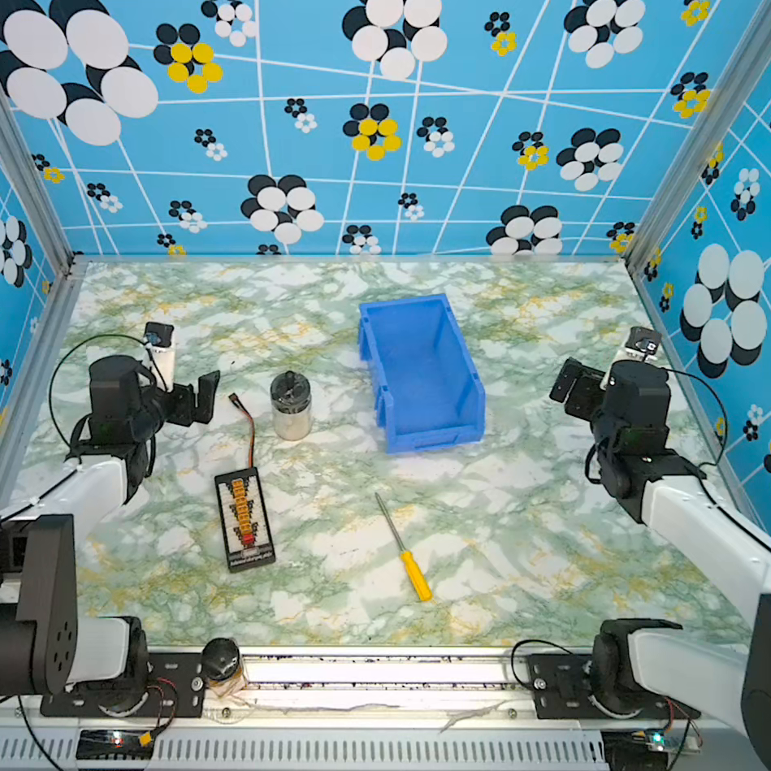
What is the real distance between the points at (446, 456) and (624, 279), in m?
0.563
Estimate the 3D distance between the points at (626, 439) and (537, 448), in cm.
30.1
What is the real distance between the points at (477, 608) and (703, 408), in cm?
58.1
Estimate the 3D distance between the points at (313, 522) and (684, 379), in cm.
73.5
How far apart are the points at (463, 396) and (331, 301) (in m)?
0.327
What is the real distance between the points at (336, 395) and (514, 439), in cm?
29.8
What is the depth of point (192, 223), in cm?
120.5
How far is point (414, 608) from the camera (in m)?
0.812
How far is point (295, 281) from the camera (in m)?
1.192
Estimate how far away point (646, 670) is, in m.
0.620
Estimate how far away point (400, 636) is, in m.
0.789
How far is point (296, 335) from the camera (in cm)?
110.7
